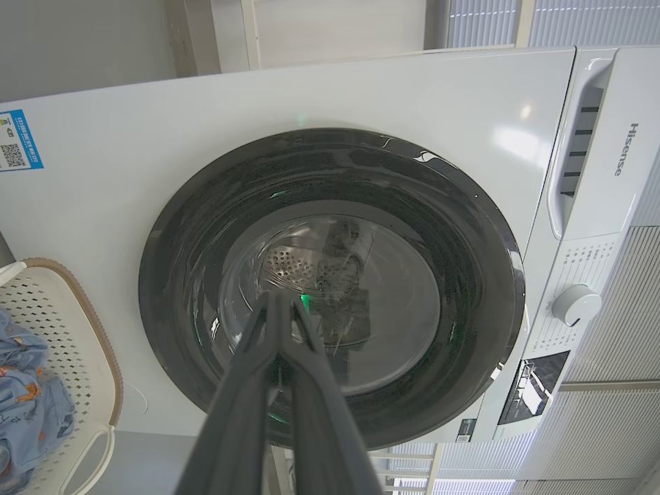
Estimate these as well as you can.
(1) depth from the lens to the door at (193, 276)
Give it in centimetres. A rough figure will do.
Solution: 38 cm
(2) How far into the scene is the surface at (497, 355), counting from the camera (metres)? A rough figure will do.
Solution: 0.42 m
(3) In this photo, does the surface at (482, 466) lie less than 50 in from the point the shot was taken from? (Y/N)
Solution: N
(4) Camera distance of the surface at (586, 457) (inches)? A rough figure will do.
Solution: 79 in
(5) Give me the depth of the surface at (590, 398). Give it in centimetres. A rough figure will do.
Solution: 174 cm
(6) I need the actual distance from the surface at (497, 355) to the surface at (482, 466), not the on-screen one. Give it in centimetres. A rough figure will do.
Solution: 212 cm
